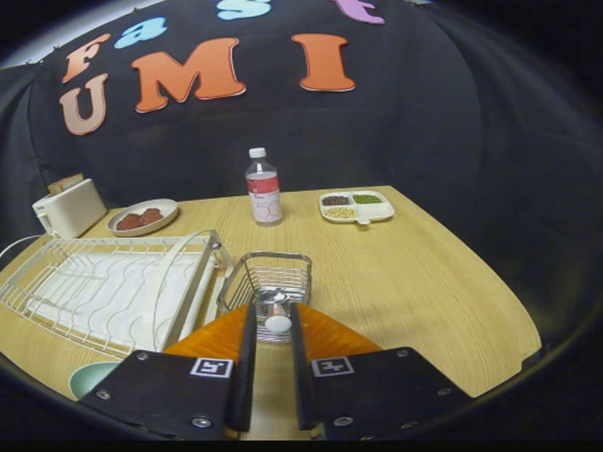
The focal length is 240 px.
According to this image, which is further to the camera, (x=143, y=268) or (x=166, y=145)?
(x=166, y=145)

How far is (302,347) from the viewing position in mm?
99

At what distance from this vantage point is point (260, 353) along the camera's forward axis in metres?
0.218

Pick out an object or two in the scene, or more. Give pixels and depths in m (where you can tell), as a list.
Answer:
- white wire dish rack (110, 292)
- pale green plate (91, 377)
- wire basket (295, 273)
- wooden table (414, 294): 0.291 m
- red label (263, 186): 0.439 m
- spoon (277, 320)

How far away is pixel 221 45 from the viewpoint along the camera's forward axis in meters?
0.432

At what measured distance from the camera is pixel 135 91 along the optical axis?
0.462 metres

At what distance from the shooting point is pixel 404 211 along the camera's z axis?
525mm

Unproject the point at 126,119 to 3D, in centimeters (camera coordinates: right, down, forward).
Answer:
(-49.2, -36.0, 50.3)

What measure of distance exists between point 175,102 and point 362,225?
58.6 centimetres

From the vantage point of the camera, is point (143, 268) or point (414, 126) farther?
point (414, 126)

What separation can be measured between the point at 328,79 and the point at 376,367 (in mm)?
661

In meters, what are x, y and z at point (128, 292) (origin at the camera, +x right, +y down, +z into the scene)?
(-0.253, 0.117, 0.283)

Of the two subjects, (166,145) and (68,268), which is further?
(166,145)

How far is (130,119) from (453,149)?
3.188 feet

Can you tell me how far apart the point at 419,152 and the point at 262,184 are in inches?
19.36

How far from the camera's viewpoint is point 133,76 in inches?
17.18

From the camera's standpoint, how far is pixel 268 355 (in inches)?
8.50

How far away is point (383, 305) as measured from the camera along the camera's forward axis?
28.1cm
